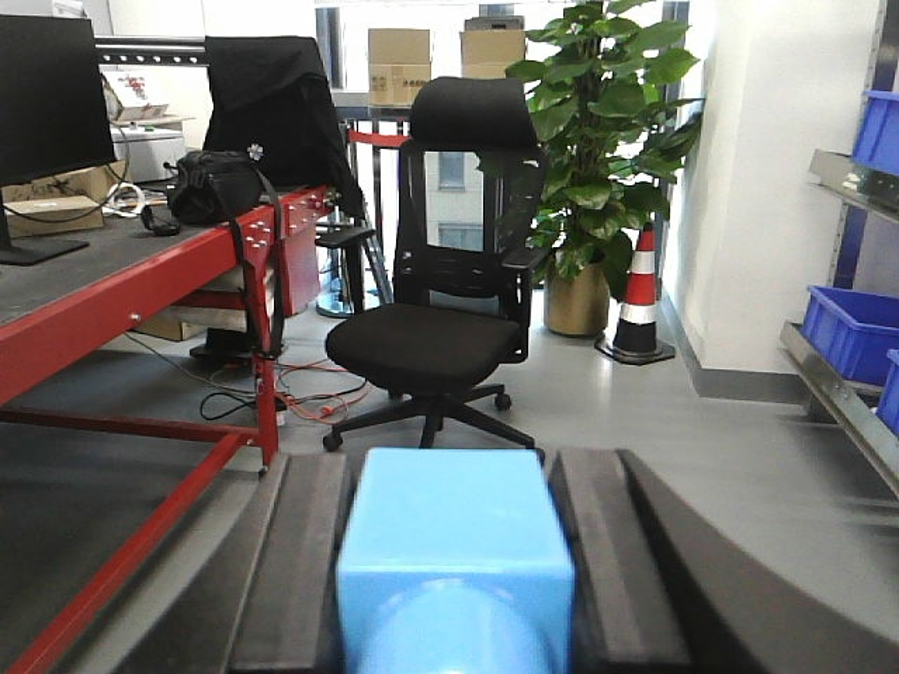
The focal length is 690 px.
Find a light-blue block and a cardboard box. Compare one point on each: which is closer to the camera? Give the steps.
Light-blue block: pixel (457, 569), depth ≈ 8.1 cm
Cardboard box: pixel (488, 49), depth ≈ 263.1 cm
Comparison: 8.1 < 263.1
Answer: light-blue block
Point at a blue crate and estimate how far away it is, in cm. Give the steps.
Pixel: (875, 150)
Edge pixels: (875, 91), (875, 169)
Apparent size = 169 - 91 = 78 px
Actual size ≈ 17.9 cm
Depth = focal length × actual size / apparent size = 690 × 17.9 / 78 = 158.3 cm
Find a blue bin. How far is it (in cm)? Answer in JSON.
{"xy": [888, 407], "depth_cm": 155.2}
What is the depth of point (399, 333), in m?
1.94
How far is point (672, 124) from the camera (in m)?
2.64
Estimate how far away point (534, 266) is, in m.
1.82
